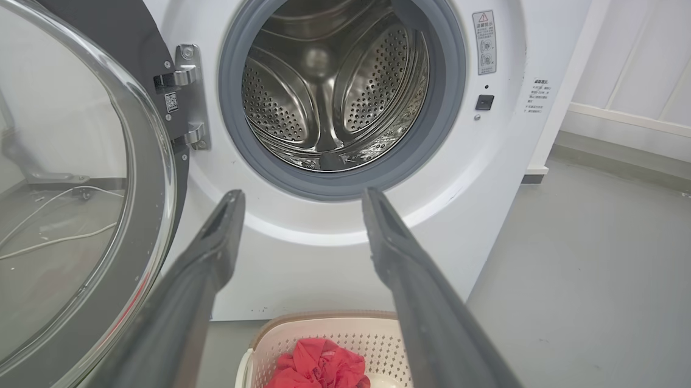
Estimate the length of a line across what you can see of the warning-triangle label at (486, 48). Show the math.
Real span ≈ 8.1 cm
Edges: (482, 11), (489, 73)
Apparent span = √((489 - 482)² + (73 - 11)²) = 62 px
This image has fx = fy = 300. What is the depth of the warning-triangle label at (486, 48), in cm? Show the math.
Distance = focal length · real span / apparent span = 300 · 8.1 / 62 = 39.2 cm
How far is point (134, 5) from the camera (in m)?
0.279
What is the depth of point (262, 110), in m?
0.794
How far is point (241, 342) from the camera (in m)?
0.605
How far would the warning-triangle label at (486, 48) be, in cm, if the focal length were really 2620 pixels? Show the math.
Distance = focal length · real span / apparent span = 2620 · 8.1 / 62 = 342.3 cm
